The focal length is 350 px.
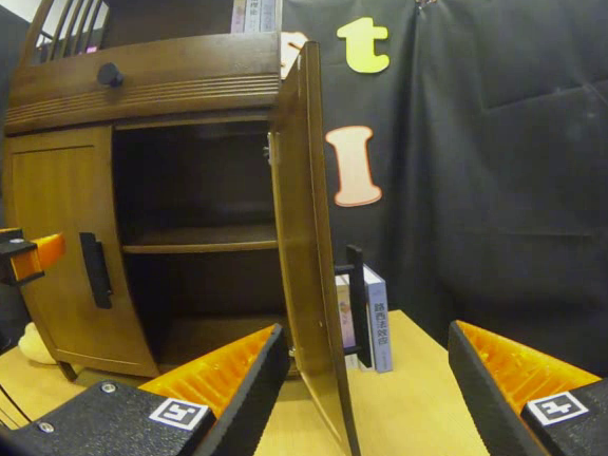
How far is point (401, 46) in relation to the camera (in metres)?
0.94

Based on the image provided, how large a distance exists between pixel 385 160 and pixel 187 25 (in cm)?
71.4

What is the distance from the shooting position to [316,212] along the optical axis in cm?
20.2

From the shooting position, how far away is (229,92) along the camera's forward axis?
403 millimetres

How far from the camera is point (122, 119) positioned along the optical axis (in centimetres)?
40.0

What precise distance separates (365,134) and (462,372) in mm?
947

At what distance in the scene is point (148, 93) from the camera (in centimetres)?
39.2

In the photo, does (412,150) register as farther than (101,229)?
Yes

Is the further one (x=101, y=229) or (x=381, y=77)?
(x=381, y=77)

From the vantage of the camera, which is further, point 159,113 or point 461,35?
point 461,35

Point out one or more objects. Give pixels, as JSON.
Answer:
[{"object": "desk", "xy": [405, 421]}]

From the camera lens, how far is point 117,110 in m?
0.39

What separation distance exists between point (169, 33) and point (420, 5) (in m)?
0.89

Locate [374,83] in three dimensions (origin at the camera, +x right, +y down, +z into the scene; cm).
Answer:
(21.1, -51.2, 95.4)

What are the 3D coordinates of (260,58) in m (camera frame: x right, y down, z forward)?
(-0.069, -0.256, 0.405)

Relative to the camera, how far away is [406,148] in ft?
3.22

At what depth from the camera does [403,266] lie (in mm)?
1028

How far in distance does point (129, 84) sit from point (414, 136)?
0.82 m
